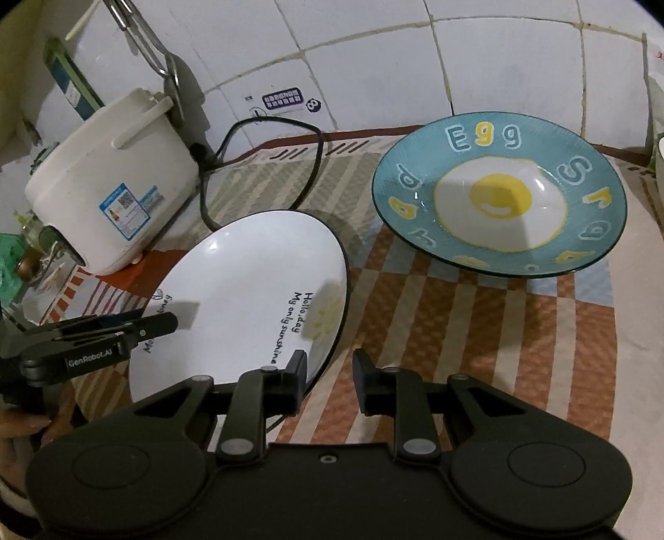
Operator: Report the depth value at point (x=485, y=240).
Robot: 192 mm
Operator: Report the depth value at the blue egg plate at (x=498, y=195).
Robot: 208 mm
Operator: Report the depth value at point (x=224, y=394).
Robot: 85 mm
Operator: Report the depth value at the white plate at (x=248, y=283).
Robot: 258 mm
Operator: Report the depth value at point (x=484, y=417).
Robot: 64 mm
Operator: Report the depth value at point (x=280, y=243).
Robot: 252 mm
